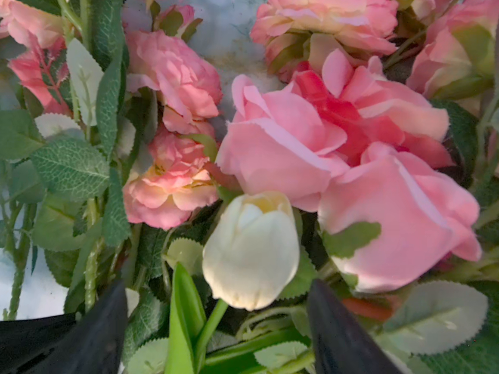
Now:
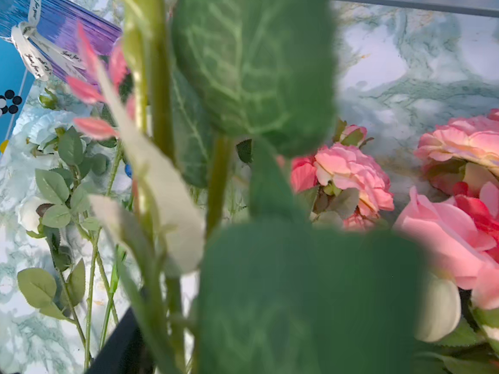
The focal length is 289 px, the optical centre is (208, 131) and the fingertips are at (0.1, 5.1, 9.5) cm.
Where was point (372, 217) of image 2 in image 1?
[189, 131]
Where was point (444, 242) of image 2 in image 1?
[275, 149]
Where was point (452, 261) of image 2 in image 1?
[289, 178]
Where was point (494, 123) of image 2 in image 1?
out of view
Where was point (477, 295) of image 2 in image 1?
[323, 217]
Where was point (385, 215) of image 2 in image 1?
[209, 126]
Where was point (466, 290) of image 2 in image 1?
[310, 213]
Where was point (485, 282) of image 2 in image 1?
[331, 196]
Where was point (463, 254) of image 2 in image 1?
[302, 163]
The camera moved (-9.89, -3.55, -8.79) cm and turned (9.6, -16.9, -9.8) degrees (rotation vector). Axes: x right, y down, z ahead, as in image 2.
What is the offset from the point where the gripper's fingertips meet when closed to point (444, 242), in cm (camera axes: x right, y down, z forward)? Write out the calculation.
Match in image 1: (275, 149)
Lens distortion: small
Without the rotation = (275, 149) rotated by (-9.6, 16.9, 9.8) degrees = (369, 225)
Disparity in x = 369 - 444 = -75 px
Pixels from centre = 369 - 208 = 161 px
Depth = (focal length * move right - pixels from centre * move ahead) / disparity = (289 * (-9.89) - 161 * (-8.79)) / (-75) = (-2858.21 - (-1415.19)) / (-75) = -1443.02 / (-75) = 19.2 cm
Right of the camera ~ 15.6 cm
Down from the camera ~ 6.9 cm
From the fingertips = (right, down, depth) - fingertips = (15.6, 6.9, 19.2) - (0.1, 5.1, 9.5) = (15.5, 1.8, 9.7) cm
Between the fingers? no
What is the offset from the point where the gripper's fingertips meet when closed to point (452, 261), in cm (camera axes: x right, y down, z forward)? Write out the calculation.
Match in image 1: (289, 178)
Lens distortion: small
Without the rotation = (289, 178) rotated by (-9.6, 16.9, 9.8) degrees = (383, 265)
Disparity in x = 383 - 452 = -69 px
Pixels from centre = 383 - 208 = 175 px
Depth = (focal length * move right - pixels from centre * move ahead) / disparity = (289 * (-9.89) - 175 * (-8.79)) / (-69) = (-2858.21 - (-1538.25)) / (-69) = -1319.96 / (-69) = 19.1 cm
Right of the camera ~ 16.0 cm
Down from the camera ~ 8.1 cm
From the fingertips = (right, down, depth) - fingertips = (16.0, 8.1, 19.1) - (0.1, 5.1, 9.5) = (15.9, 3.0, 9.6) cm
Between the fingers? no
